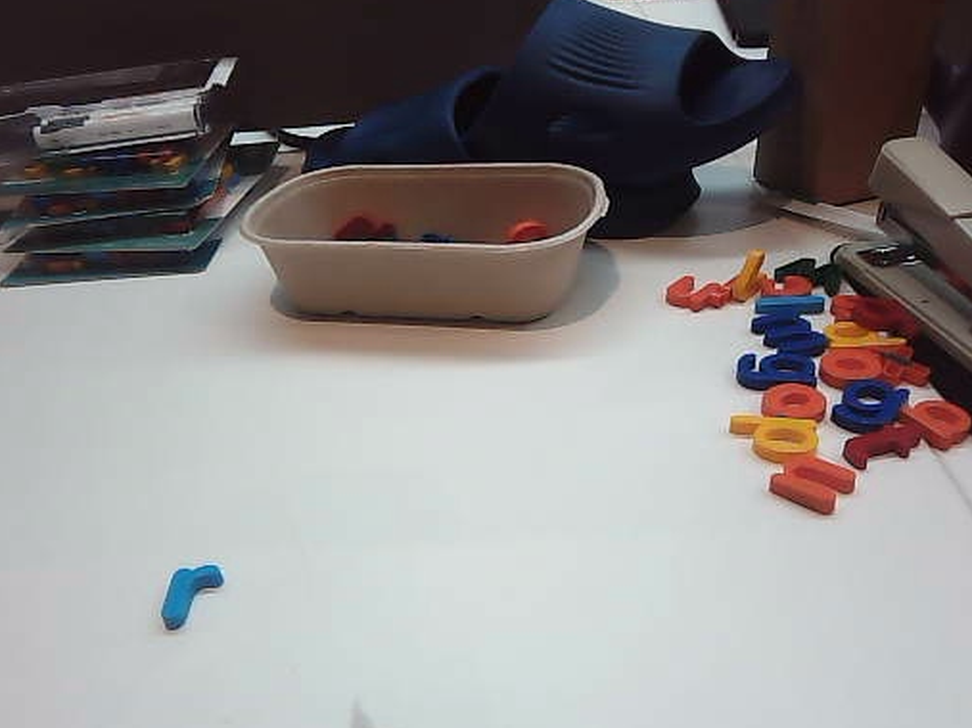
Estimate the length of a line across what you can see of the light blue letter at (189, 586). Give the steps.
Real size ≈ 2.4 cm
Opposite edges: (162, 614), (213, 563)
Size in the image = √((213 − 162)² + (614 − 563)²) = 72 px
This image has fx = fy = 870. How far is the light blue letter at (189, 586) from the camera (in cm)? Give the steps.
Distance = focal length × real size ÷ size in the image = 870 × 2.4 ÷ 72 = 29.0 cm
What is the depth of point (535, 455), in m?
0.351
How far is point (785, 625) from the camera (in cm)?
26.9
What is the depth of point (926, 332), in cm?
38.9
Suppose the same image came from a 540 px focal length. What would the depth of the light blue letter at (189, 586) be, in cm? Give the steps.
Distance = focal length × real size ÷ size in the image = 540 × 2.4 ÷ 72 = 18.0 cm
